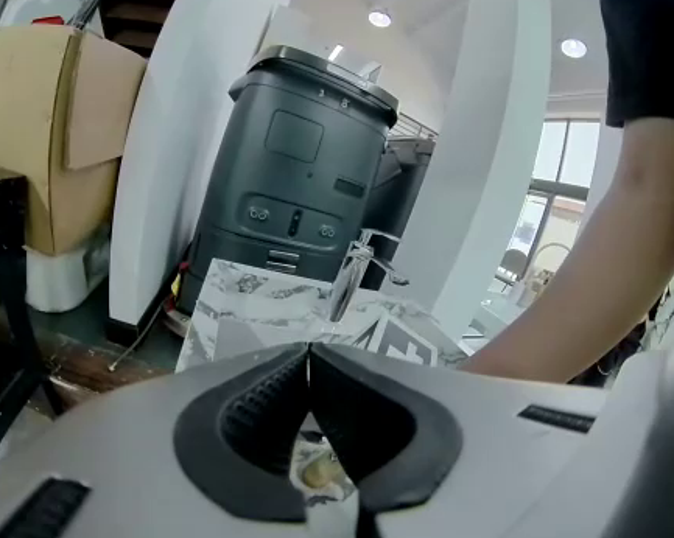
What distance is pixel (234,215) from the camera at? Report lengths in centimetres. 63.5 cm
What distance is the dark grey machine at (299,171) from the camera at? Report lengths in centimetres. 64.1 cm
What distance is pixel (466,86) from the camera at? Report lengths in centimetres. 55.5 cm
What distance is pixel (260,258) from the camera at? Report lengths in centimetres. 70.5 cm
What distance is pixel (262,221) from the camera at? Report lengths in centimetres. 66.3 cm
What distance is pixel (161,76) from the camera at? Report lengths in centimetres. 34.8 cm
